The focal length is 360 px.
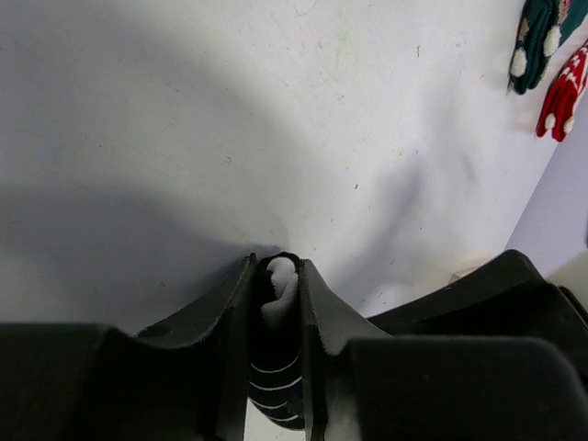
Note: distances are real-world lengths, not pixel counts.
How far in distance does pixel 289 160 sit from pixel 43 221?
8.7 cm

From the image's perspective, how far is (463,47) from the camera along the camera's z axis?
21.8 centimetres

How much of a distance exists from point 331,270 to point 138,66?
14.8 cm

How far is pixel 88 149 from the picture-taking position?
0.09m

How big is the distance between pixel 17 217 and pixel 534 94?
46.6cm

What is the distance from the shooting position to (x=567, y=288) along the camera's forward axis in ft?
0.55

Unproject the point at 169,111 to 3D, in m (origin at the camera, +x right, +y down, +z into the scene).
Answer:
(-0.035, -0.031, 0.101)

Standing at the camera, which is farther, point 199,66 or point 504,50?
point 504,50

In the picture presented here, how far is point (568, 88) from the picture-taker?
41.4cm

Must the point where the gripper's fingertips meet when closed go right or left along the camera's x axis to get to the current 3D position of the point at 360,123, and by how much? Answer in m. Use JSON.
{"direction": "right", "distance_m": 0.038}

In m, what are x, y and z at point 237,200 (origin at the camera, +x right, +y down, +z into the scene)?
(-0.020, -0.008, 0.133)

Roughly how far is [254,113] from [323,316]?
73 mm

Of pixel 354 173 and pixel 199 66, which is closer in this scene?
pixel 199 66

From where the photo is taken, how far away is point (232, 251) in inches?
5.60

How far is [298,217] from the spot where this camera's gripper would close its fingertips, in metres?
0.03

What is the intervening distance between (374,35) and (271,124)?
0.07 m

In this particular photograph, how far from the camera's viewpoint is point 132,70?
0.09m

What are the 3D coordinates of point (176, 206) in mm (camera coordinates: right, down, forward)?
(-37, -5, 115)

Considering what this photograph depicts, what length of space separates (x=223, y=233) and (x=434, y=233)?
0.24 m

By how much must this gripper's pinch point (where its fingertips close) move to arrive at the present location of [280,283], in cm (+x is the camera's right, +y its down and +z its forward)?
(0.1, 0.6, -0.6)

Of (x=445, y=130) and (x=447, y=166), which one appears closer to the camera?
(x=445, y=130)

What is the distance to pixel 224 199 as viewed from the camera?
0.422 ft

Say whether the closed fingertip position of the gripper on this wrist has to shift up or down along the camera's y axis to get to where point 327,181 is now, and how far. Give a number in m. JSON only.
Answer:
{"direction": "up", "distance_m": 0.037}

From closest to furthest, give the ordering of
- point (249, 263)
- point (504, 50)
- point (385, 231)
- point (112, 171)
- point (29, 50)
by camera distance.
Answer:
point (29, 50), point (112, 171), point (249, 263), point (385, 231), point (504, 50)

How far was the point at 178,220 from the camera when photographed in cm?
11.8

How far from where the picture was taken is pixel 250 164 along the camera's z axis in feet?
0.43

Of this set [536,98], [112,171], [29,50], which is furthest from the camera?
[536,98]
